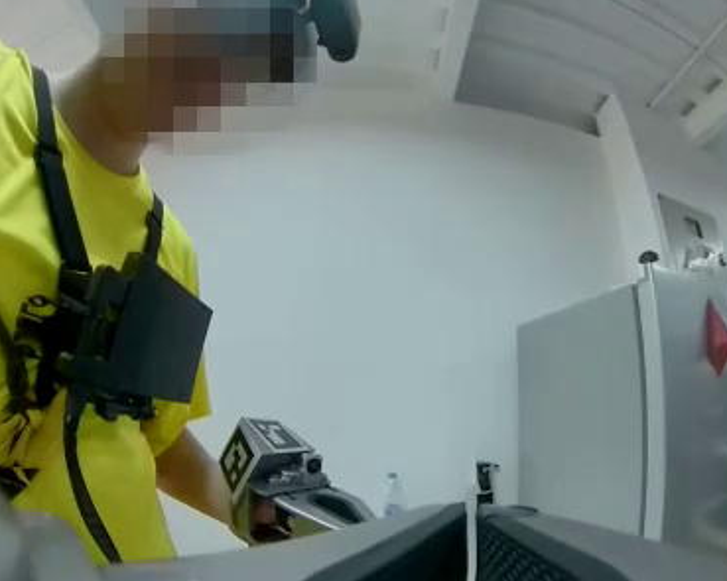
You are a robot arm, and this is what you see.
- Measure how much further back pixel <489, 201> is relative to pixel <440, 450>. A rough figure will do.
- Around 0.3 meters
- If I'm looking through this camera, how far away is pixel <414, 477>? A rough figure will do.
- Around 0.9 meters
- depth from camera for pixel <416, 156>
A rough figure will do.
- Around 1.4 meters
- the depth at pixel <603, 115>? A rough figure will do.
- Around 1.3 meters
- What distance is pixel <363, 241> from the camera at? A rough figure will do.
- Around 1.2 meters
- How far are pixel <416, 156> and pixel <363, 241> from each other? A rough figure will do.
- Around 0.5 meters
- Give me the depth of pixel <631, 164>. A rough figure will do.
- Around 1.1 meters
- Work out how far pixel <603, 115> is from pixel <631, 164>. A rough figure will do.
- Around 0.5 meters
